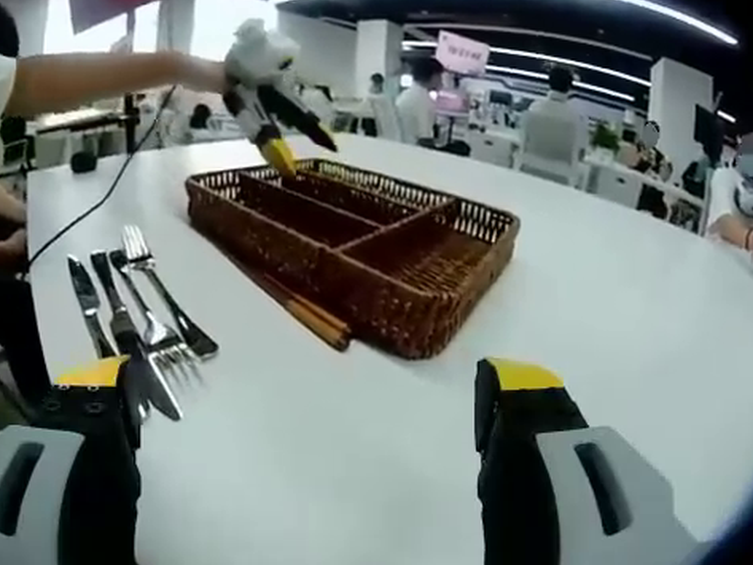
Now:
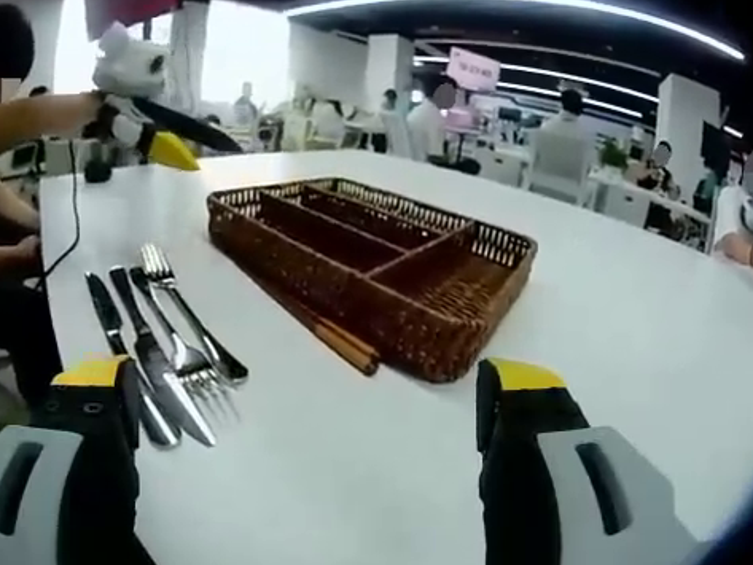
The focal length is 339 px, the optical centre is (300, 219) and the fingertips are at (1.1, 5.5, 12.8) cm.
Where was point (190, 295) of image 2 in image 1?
[166, 275]
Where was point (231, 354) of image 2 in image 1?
[202, 330]
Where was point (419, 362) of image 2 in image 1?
[392, 337]
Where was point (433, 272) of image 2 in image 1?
[413, 250]
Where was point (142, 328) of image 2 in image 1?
[118, 307]
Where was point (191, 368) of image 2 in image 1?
[163, 344]
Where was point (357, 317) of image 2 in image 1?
[335, 295]
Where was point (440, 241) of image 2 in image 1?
[417, 216]
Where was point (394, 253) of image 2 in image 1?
[368, 229]
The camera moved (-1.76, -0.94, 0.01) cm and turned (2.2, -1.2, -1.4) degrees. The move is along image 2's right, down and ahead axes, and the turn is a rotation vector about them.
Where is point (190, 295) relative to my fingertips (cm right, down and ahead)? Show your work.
In image 1: (166, 275)
Lens distortion: too large to triangulate
Depth by eye ≈ 29.4 cm
Right of the camera ≈ -10.1 cm
Down from the camera ≈ 7.0 cm
Offset = (right, down, depth) - fingertips = (-10.1, 7.0, 29.4) - (1.1, 5.5, 12.8) = (-11.2, 1.5, 16.6) cm
Between the fingers? no
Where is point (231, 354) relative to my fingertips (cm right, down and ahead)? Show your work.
In image 1: (202, 330)
Lens distortion: too large to triangulate
Depth by eye ≈ 22.6 cm
Right of the camera ≈ -5.0 cm
Down from the camera ≈ 9.7 cm
Offset = (right, down, depth) - fingertips = (-5.0, 9.7, 22.6) - (1.1, 5.5, 12.8) = (-6.1, 4.2, 9.8) cm
Between the fingers? no
